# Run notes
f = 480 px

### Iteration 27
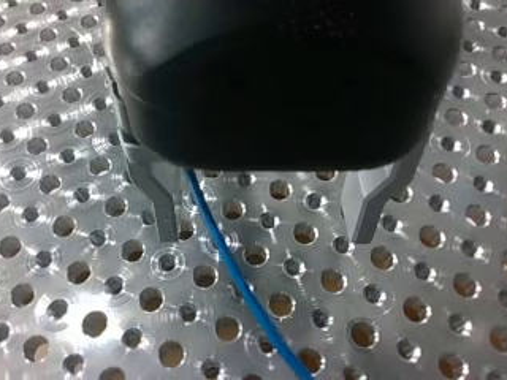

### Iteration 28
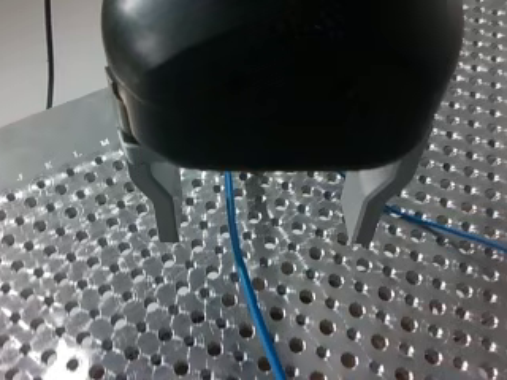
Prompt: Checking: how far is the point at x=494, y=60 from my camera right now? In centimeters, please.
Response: 38.5

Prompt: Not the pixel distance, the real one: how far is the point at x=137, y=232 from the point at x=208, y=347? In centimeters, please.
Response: 8.5

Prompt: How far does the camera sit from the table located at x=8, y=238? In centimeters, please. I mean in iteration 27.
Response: 17.4

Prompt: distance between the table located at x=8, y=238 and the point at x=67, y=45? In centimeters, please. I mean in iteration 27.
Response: 9.8

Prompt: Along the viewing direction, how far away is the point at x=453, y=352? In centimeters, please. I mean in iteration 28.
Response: 26.3

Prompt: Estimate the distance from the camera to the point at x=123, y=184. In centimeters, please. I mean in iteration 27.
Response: 18.6

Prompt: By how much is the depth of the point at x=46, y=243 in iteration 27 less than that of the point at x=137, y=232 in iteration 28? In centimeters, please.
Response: 12.3

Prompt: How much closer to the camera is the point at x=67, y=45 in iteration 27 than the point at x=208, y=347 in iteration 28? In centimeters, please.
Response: 3.9

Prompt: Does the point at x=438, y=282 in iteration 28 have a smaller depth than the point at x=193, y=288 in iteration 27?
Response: no

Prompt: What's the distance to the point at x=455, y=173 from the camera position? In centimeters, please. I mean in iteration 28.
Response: 32.5

